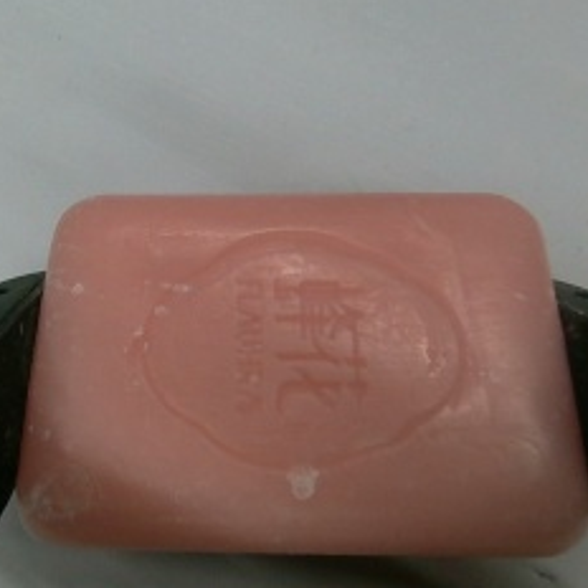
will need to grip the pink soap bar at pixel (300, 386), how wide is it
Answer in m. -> ~0.049 meters
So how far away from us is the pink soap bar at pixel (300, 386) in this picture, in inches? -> ~2.9 inches
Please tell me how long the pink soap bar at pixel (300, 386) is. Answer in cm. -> ~7.4 centimeters
